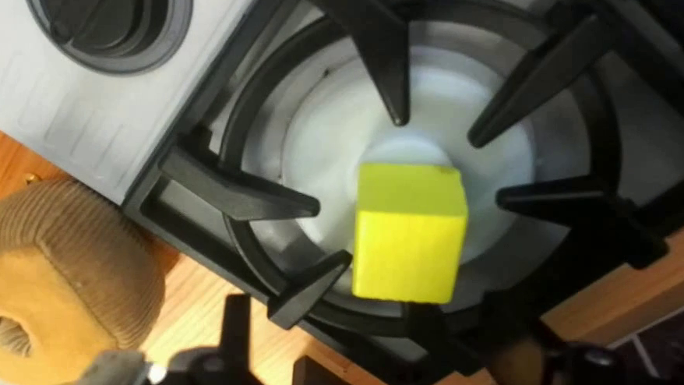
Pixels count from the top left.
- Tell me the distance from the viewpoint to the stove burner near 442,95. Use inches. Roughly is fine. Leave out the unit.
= 6
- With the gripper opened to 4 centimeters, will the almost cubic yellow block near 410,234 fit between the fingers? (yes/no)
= yes
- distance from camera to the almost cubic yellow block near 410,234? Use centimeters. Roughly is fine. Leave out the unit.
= 15
